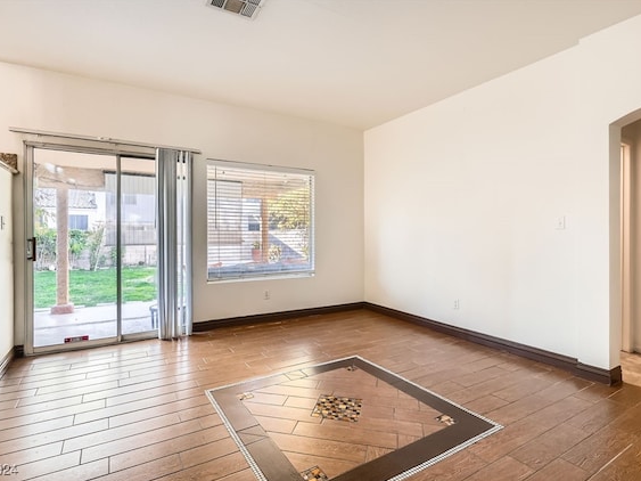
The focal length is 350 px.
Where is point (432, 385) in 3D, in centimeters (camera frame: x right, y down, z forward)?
(91, 119, 288)

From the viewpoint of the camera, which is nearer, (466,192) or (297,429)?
(297,429)

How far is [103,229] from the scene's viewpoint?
395cm

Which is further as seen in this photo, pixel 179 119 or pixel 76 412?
pixel 179 119

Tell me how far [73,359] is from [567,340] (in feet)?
15.6

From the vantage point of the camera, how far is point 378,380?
2993 millimetres

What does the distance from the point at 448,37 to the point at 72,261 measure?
435 centimetres

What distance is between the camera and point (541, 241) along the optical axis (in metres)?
3.45

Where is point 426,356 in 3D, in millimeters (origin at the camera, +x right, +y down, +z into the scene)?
(1077, 1177, 3586)

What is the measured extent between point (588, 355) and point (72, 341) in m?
5.07

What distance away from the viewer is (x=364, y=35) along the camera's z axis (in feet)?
9.80

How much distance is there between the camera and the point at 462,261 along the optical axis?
4.22 metres

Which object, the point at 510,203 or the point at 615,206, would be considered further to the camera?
the point at 510,203

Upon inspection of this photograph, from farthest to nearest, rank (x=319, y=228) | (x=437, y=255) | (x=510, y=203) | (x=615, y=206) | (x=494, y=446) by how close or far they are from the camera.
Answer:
1. (x=319, y=228)
2. (x=437, y=255)
3. (x=510, y=203)
4. (x=615, y=206)
5. (x=494, y=446)

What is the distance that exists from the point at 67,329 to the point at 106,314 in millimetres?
388

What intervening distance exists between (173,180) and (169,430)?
2847 millimetres

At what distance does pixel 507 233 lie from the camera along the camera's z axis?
376 cm

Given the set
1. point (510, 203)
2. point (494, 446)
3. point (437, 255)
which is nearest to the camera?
point (494, 446)

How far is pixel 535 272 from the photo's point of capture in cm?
351

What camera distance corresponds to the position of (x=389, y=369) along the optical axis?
322 centimetres

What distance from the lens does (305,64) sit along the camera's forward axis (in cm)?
348

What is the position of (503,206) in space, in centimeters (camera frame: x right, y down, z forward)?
(197, -36, 379)

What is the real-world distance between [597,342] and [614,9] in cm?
260
